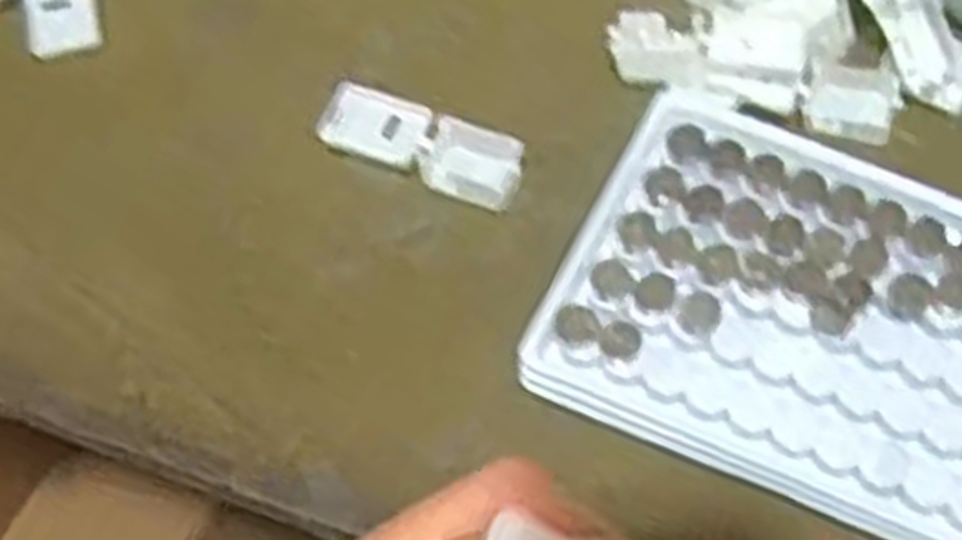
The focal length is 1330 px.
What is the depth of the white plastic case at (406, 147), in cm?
37.5
